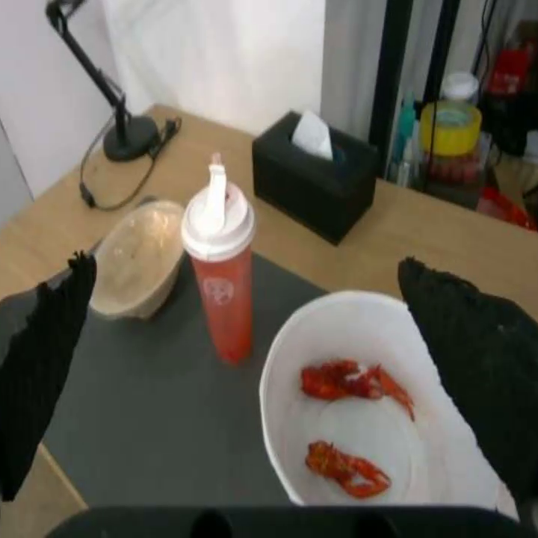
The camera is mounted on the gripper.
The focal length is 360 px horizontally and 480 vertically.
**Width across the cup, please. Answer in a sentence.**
It's about 7.3 cm across.

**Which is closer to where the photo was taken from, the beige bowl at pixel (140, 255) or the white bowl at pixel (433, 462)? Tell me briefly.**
the white bowl

